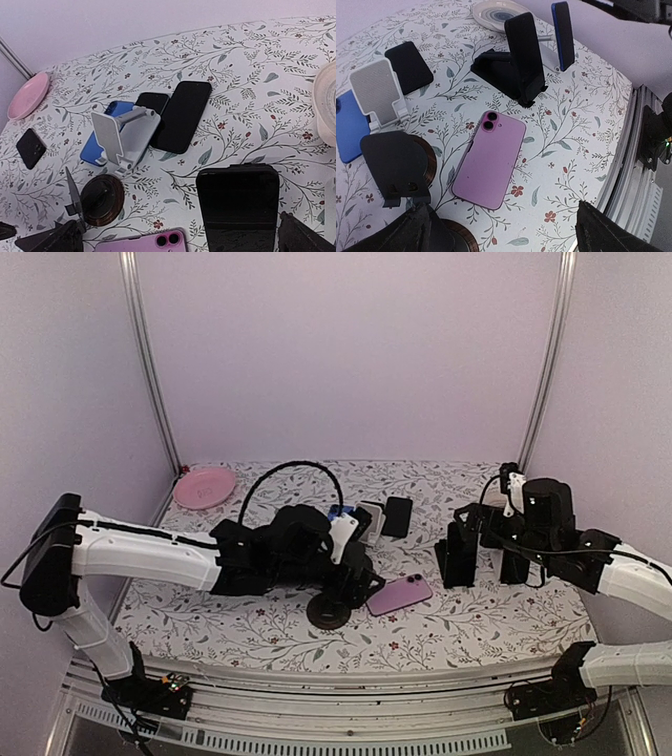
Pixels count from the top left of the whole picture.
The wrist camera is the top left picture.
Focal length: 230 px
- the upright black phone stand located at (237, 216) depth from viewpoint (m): 0.19
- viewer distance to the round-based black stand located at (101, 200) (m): 0.35
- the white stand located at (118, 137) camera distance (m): 0.33
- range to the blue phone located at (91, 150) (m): 0.44
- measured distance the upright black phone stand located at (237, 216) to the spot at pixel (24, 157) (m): 0.54
